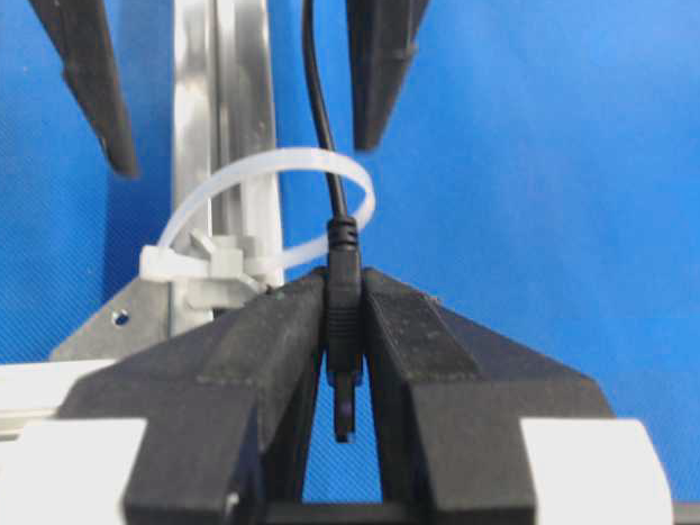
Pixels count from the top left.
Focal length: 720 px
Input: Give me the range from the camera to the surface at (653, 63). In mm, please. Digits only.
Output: 275
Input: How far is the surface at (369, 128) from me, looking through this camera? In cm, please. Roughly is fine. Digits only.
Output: 15
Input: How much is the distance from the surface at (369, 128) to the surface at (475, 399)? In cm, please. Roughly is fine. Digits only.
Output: 9
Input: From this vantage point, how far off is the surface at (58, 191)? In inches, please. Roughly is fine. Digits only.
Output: 9
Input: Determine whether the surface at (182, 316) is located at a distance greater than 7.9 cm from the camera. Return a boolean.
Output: true
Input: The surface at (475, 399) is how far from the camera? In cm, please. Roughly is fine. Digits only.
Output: 7
